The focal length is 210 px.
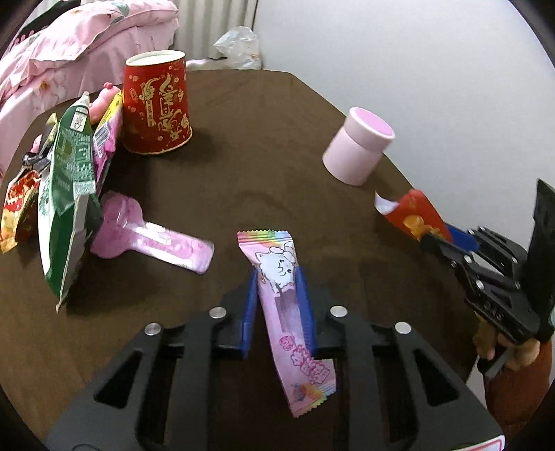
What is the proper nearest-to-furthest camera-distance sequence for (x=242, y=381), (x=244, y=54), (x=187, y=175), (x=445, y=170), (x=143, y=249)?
(x=242, y=381) → (x=143, y=249) → (x=187, y=175) → (x=445, y=170) → (x=244, y=54)

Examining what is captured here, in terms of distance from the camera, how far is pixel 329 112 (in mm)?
298

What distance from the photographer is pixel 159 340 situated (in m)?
0.059

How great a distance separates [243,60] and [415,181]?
1.462 m

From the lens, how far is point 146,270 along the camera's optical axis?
0.114 meters

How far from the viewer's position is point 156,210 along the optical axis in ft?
0.452

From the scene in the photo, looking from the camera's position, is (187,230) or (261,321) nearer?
(261,321)

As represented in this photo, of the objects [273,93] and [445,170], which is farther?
[445,170]

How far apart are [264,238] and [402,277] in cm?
12.9

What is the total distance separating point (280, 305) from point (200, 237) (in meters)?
0.069

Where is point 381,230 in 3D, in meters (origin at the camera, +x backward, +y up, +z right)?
(-0.184, -0.009, 0.101)

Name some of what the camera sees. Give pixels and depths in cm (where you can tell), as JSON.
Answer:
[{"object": "green packet", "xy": [65, 194]}, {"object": "red paper cup", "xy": [156, 103], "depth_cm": 13.0}, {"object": "pink candy wrapper", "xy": [295, 312]}, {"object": "brown table", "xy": [259, 156], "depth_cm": 19.6}, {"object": "pink plastic wrapper", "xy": [152, 236], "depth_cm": 12.7}]

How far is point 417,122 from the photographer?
1.587ft

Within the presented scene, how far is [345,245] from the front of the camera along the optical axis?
164 mm

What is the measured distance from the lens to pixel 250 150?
198 millimetres

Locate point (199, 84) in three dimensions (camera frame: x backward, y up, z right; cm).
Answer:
(-25.8, 20.6, -11.3)

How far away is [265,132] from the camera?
0.221 m

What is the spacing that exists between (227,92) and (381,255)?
0.280 meters
